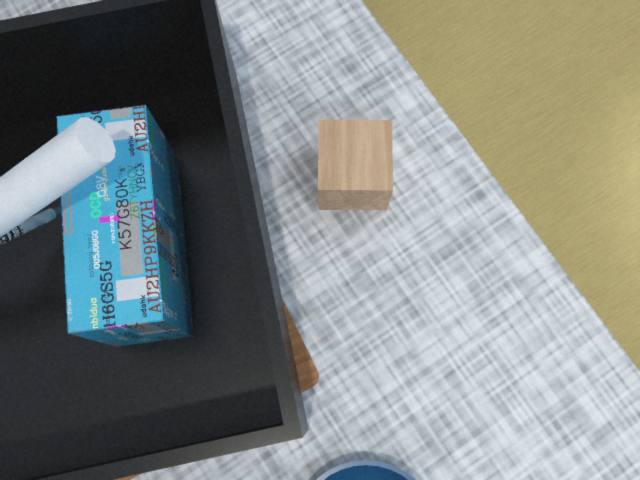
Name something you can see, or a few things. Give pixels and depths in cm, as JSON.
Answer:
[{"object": "block", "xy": [355, 164], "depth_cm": 46.0}]

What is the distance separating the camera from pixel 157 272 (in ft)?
1.300

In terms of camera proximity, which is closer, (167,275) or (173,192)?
(167,275)

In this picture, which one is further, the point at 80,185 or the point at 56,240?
the point at 56,240

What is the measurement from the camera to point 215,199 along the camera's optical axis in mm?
502

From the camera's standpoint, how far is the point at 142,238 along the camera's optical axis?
15.77 inches

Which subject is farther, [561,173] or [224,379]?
[561,173]

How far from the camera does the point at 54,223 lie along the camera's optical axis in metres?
0.500

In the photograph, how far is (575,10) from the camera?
1305mm

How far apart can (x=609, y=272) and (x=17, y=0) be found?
3.272 ft

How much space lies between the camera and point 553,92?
4.166 feet

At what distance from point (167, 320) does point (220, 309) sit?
8.5 cm

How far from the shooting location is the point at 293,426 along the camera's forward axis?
0.354 meters

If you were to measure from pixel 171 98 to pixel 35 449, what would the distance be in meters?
0.258

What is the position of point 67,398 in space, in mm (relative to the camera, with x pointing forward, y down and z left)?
(473, 105, 167)

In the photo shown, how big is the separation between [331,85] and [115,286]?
8.90 inches

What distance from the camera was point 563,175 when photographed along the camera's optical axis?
4.052 ft

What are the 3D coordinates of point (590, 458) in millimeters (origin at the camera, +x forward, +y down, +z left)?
(464, 142, -176)
